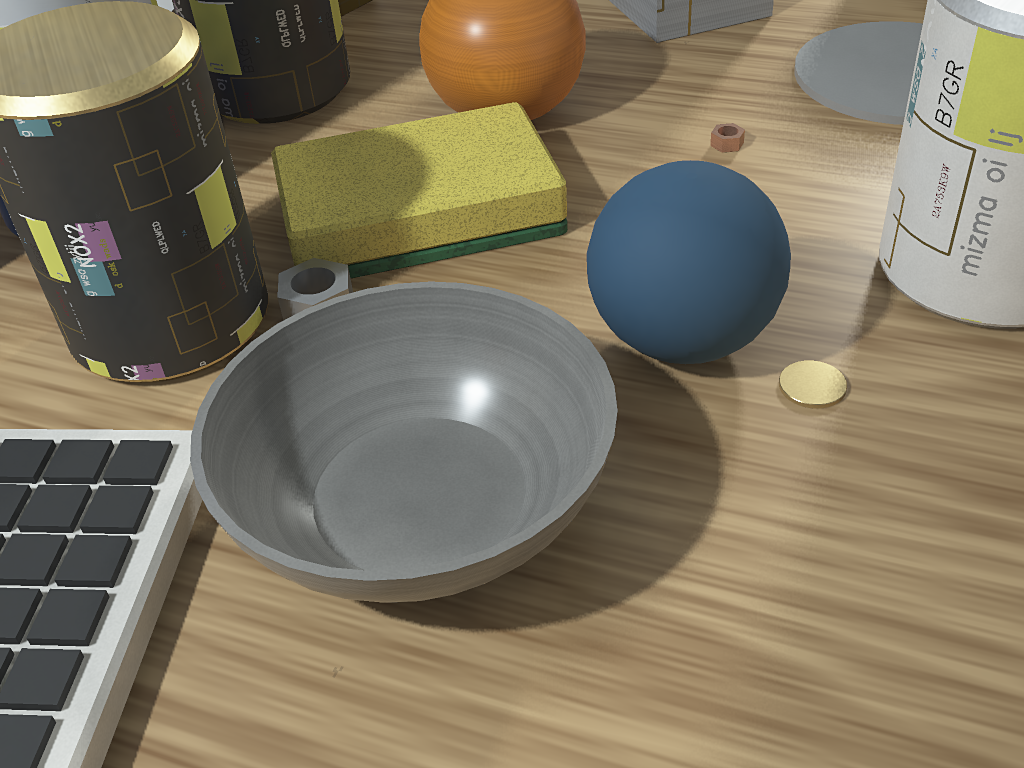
Prompt: How far apart are the nut at pixel 311,283 and the coin at pixel 812,384 in real space, point to point? Measure in m. Just the number.
Response: 0.186

Prompt: Which has more distance from the camera: the nut at pixel 311,283 or the can at pixel 126,190?
Response: nut

Prompt: To grasp the coin at pixel 812,384, what opening width is needed? Measure in m. Just the number.
Response: 0.022

Prompt: Edge to edge, how wide is the bowl at pixel 405,439? Measure in m. Just the number.
Response: 0.117

